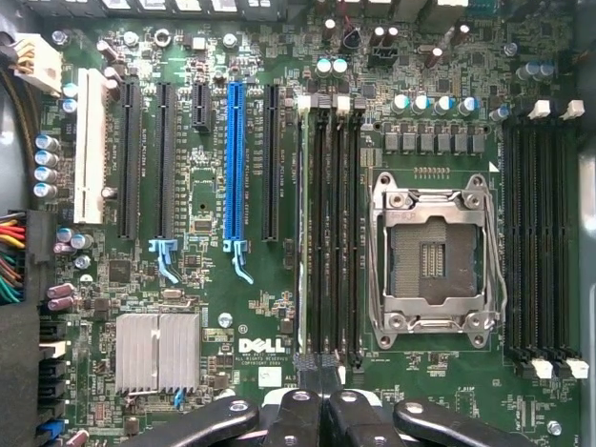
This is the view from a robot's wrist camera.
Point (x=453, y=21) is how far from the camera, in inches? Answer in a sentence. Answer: The depth of point (x=453, y=21) is 8.5 in.
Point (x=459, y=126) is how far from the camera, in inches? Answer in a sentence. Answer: The depth of point (x=459, y=126) is 8.9 in.
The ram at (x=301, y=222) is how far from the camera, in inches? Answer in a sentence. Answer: The depth of the ram at (x=301, y=222) is 8.6 in.
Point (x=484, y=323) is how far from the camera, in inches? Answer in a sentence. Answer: The depth of point (x=484, y=323) is 8.5 in.
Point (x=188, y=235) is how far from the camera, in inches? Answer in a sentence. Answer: The depth of point (x=188, y=235) is 8.6 in.
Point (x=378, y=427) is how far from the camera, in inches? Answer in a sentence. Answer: The depth of point (x=378, y=427) is 3.1 in.
